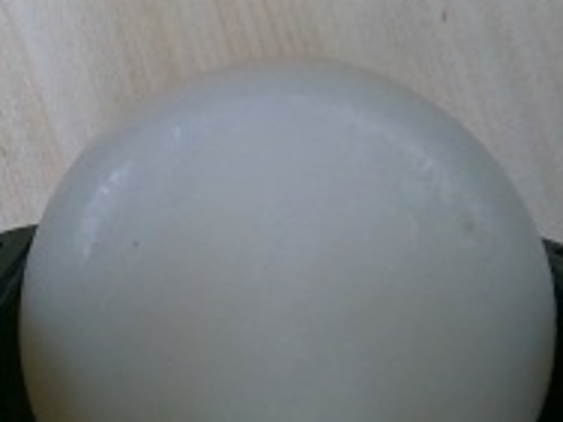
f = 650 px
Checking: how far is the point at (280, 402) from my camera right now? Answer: Close to 2.8 inches.
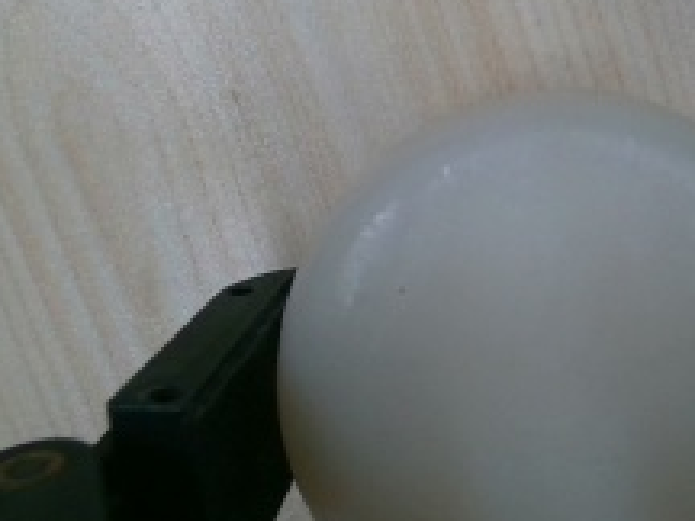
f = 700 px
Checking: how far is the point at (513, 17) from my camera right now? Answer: Close to 3.9 inches.
